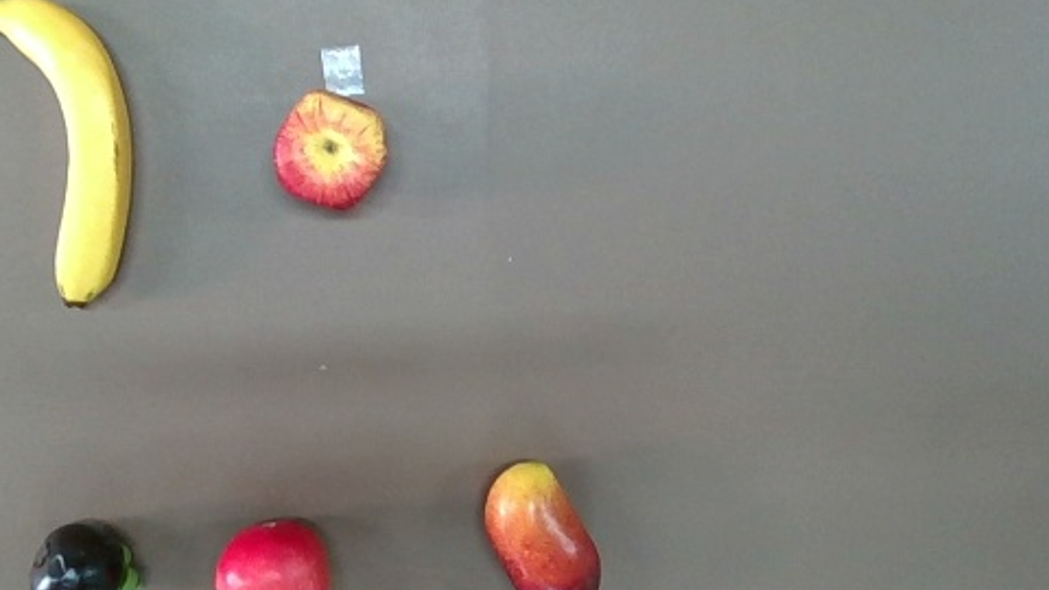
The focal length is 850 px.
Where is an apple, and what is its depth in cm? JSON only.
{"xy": [333, 151], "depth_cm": 50.6}
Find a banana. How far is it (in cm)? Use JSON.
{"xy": [40, 27], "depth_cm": 49.1}
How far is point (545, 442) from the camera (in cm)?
60.2
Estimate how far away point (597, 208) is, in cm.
56.1
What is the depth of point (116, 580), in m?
0.559
